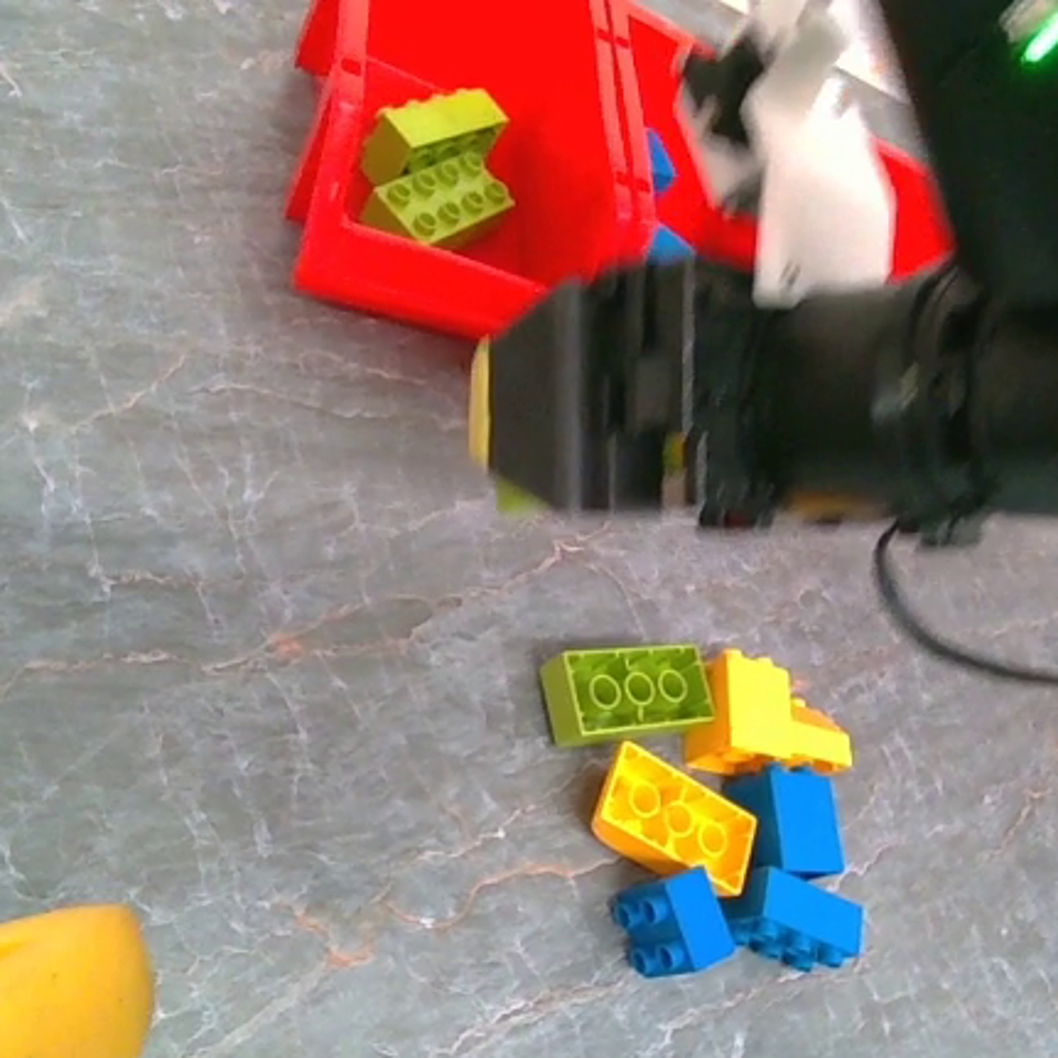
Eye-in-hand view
What's the spatial distance between the green brick near column 622, row 693 and the blue block near column 676, row 926 in centimetres? Roughly 8.7 centimetres.
Planning a pinch grasp: is the blue block near column 676, row 926 narrower than the 5 centimetres finger gap? Write 1 for yes and 0 for no. 1
what is distance of the blue block near column 676, row 926 to the camera
Use centimetres. Roughly 32.5 centimetres.
Order the green lego near column 447, row 202 and the blue brick near column 801, row 926 by distance to the camera: which is closest? The blue brick.
